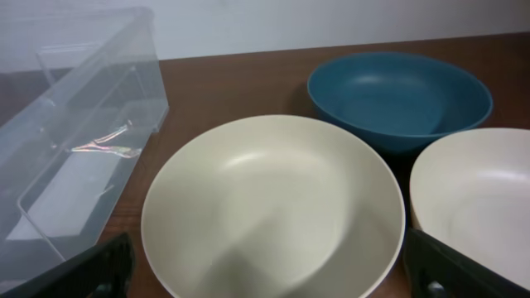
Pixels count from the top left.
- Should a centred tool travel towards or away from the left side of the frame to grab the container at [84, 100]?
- towards
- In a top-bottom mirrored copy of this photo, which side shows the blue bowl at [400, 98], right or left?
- right
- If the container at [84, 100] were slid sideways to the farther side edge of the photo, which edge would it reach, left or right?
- right
